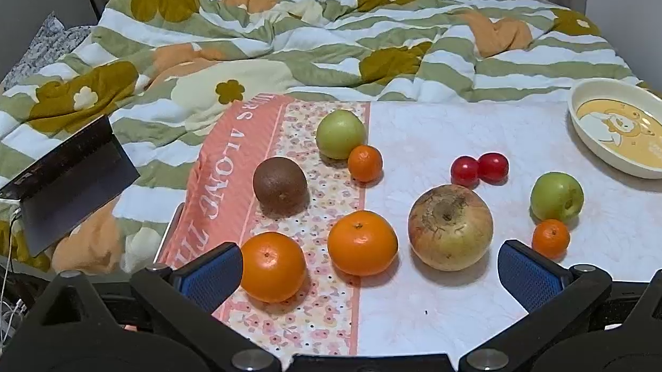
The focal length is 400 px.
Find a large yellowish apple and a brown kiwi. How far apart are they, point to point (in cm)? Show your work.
Large yellowish apple: pixel (449, 227), depth ≈ 30.0 cm
Brown kiwi: pixel (280, 184), depth ≈ 36.5 cm
Difference across the image ≈ 14.8 cm
Depth difference = 36.5 - 30.0 = 6.5 cm
Total distance = √(difference across the image² + depth difference²) = √(14.8² + 6.5²) = 16.2 cm
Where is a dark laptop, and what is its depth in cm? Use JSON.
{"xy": [69, 170], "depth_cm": 69.7}
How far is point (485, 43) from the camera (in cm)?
98.8
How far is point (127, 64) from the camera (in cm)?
89.2
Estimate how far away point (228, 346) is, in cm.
6.5
